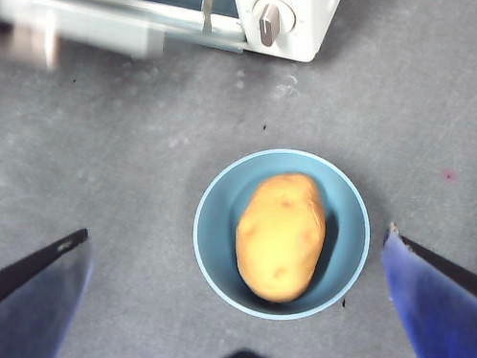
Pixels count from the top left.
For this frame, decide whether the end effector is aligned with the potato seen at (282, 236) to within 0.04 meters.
No.

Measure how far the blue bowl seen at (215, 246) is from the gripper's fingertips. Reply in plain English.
From the fingertips, the distance to the blue bowl seen at (215, 246) comes to 19.2 centimeters.

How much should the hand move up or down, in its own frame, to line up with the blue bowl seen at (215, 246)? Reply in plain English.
For the arm to point straight at the blue bowl seen at (215, 246), its up/down shift in the tool frame is 10.5 centimeters down.

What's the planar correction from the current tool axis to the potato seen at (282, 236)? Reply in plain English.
Aligning the claw with the potato seen at (282, 236) in the tool frame takes 3.0 centimeters right and 8.2 centimeters down.

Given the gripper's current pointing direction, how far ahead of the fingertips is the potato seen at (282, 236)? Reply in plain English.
Depth-wise, along the approach, the potato seen at (282, 236) lies in front of the fingers by 13.6 centimeters.

